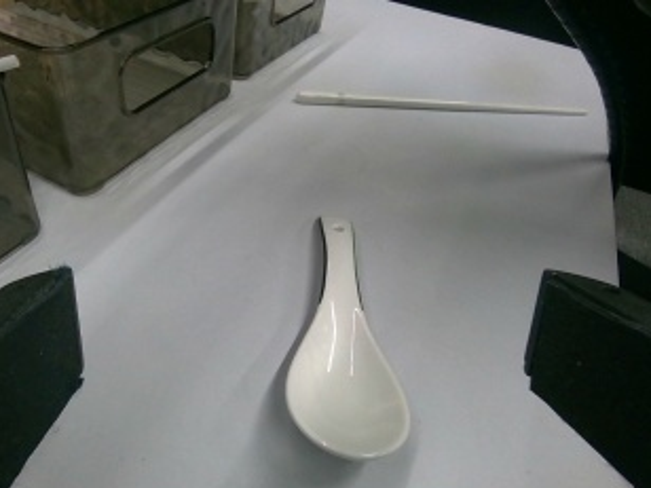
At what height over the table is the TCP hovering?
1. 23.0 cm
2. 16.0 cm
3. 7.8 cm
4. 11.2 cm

3

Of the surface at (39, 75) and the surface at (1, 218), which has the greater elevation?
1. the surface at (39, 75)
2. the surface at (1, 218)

1

